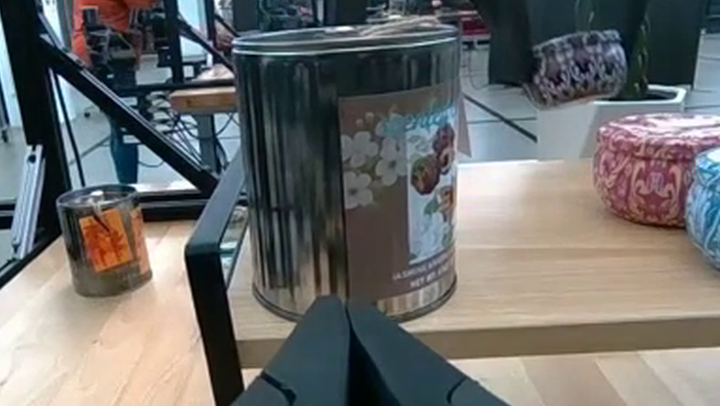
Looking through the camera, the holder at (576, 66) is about 40.2 centimetres away.
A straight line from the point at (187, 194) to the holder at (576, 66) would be 51.0 centimetres long.
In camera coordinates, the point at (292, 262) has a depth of 19.6 centimetres.
